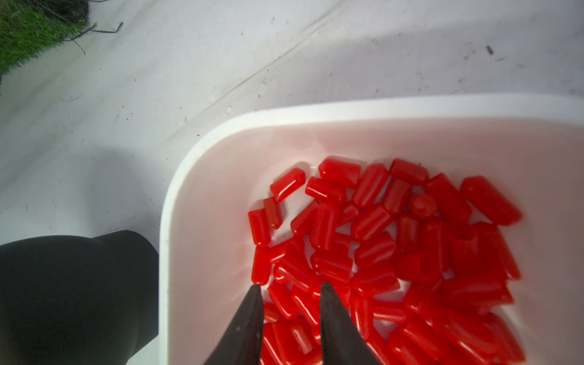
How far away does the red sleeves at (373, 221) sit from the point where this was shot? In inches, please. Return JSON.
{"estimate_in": 4.4}

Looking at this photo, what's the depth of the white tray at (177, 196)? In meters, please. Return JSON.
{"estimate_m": 0.086}

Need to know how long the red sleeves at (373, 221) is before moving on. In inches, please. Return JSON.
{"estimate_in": 0.9}

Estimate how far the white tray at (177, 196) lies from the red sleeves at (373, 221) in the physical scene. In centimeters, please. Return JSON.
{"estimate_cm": 9.7}

